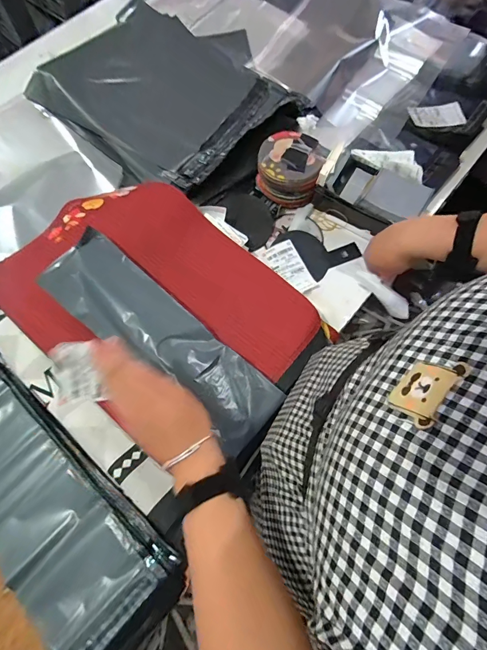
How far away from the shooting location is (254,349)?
2.071 ft

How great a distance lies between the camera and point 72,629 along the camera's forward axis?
50.9 cm

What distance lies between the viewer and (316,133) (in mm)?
906

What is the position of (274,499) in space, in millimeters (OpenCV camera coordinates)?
(38, 215, 443)

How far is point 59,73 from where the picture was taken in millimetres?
983

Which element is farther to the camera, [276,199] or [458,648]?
[276,199]

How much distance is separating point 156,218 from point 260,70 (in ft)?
1.878

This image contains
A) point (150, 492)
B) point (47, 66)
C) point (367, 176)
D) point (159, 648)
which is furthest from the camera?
point (159, 648)

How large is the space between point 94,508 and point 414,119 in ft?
3.716

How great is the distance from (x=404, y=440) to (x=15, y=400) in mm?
644

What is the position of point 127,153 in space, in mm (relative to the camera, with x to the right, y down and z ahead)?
(-282, -416, 850)

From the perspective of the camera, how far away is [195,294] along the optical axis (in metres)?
0.659

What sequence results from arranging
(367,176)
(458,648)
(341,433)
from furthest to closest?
1. (367,176)
2. (341,433)
3. (458,648)

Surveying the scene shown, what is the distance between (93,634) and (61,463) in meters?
0.242

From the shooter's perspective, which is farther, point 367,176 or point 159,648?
point 159,648

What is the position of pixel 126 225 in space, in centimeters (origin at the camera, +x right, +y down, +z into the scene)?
(-23.5, -20.1, 70.9)

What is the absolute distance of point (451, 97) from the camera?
0.931m

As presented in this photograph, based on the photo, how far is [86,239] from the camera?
25.30 inches

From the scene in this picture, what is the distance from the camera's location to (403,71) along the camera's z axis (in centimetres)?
95.8

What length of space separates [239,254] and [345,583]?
22.80 inches

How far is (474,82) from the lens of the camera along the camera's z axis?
0.926 m

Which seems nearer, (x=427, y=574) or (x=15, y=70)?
(x=427, y=574)

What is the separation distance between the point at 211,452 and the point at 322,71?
1.128 m
